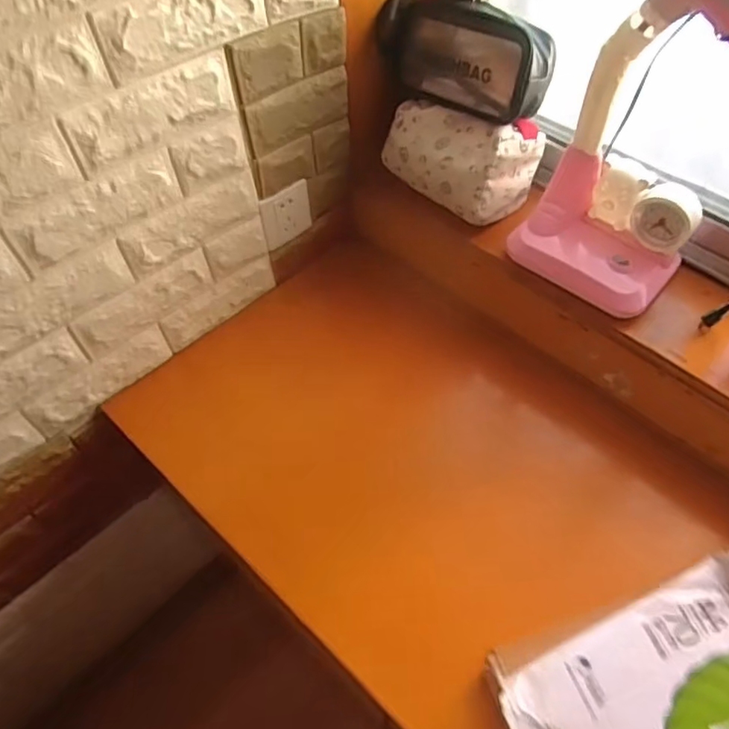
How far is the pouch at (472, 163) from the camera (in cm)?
86.6
